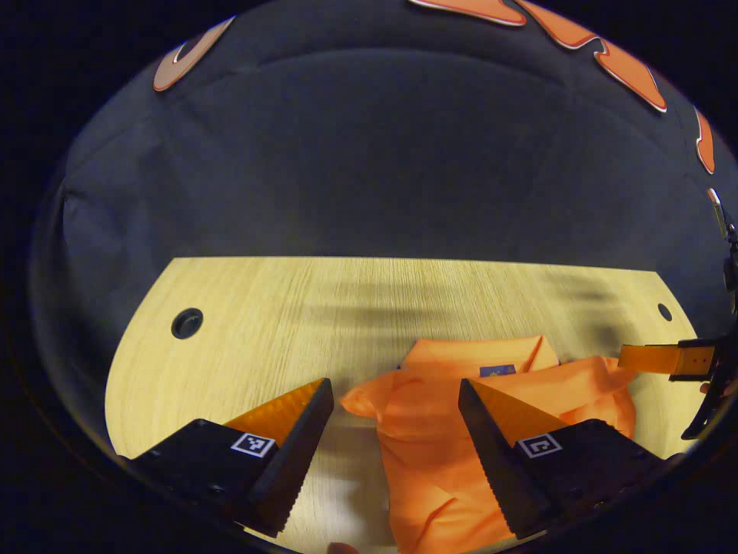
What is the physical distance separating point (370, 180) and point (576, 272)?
0.370 metres

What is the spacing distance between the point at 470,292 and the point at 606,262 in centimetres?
27.1

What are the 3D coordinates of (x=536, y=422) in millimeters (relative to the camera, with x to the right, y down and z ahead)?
(75, 77, 75)

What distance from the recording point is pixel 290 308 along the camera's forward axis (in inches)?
11.77

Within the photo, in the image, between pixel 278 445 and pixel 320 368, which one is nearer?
pixel 278 445

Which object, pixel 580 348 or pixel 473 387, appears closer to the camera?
pixel 473 387

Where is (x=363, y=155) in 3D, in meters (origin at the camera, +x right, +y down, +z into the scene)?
(-0.009, -0.144, 0.229)

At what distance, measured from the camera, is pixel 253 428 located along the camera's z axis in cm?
8.2

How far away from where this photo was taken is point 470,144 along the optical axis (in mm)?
192

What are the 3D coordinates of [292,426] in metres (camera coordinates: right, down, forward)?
(-0.038, 0.077, 0.090)

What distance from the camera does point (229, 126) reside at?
0.689ft

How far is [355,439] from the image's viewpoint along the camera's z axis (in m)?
0.175

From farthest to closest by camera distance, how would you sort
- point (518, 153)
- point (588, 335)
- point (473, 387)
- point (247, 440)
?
point (588, 335)
point (518, 153)
point (473, 387)
point (247, 440)

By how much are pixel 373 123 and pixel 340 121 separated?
34mm

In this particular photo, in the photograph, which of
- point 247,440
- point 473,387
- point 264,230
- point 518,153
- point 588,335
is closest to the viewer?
point 247,440

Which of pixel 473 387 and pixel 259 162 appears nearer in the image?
pixel 473 387

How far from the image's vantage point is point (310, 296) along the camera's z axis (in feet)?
1.029

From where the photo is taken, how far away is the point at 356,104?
0.183 m

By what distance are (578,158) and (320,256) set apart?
373 millimetres

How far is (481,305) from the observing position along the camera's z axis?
283mm

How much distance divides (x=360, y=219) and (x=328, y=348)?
176mm

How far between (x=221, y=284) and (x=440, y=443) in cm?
37.1

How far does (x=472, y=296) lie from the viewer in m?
0.295
